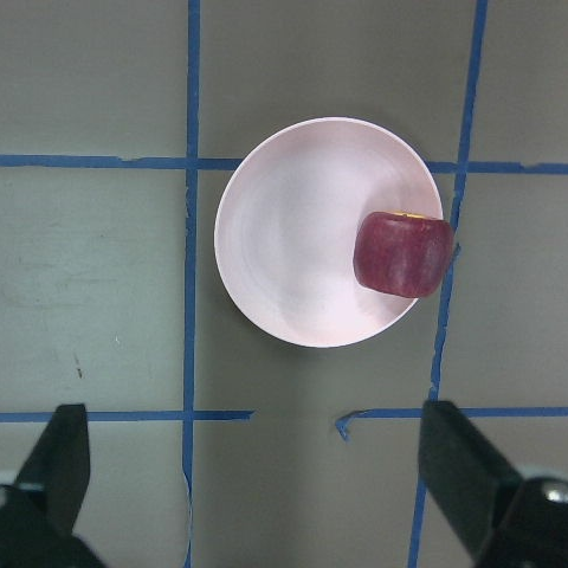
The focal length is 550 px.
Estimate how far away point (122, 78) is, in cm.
45.5
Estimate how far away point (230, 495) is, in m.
0.553
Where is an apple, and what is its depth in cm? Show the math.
Pixel: (405, 249)
Opposite edges: (355, 244), (449, 263)
Apparent span = √((449 - 355)² + (263 - 244)²) = 96 px
True span ≈ 7.4 cm
Depth = focal length × true span / apparent span = 550 × 7.4 / 96 = 42.4 cm
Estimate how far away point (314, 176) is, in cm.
47.9
